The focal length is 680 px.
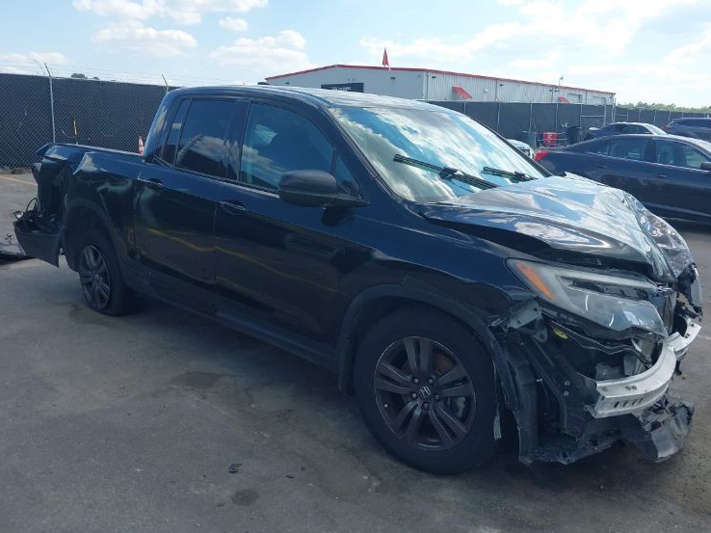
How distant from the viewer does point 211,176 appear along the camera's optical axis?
4.56 m

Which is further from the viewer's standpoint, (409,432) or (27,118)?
(27,118)

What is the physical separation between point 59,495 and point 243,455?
2.95ft

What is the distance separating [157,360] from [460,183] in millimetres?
2527

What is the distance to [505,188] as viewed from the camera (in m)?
4.07

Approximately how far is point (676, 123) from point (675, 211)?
25.0 meters

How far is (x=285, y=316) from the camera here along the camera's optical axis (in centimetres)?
407

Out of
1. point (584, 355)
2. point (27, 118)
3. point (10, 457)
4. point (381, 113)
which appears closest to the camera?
point (584, 355)

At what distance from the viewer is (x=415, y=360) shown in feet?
11.2

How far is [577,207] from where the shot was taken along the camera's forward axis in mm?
3827

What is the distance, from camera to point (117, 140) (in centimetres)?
1851

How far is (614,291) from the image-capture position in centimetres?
315

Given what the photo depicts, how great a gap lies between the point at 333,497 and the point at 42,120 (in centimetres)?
1630

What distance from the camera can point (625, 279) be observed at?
3.23 m

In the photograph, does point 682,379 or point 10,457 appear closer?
point 10,457

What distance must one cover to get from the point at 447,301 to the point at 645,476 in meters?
1.43

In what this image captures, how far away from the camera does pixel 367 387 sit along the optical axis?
3.61 meters

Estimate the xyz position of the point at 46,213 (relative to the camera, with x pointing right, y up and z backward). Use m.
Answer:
(-2.84, 0.49, -6.27)

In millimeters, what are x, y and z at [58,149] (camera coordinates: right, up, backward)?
(-2655, 1042, -6077)

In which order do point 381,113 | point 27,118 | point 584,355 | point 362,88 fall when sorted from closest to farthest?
point 584,355 → point 381,113 → point 27,118 → point 362,88

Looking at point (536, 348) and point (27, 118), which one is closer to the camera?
point (536, 348)

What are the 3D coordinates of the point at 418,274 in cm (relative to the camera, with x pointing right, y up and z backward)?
(31, -4, -333)

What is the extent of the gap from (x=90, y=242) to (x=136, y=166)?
0.95m
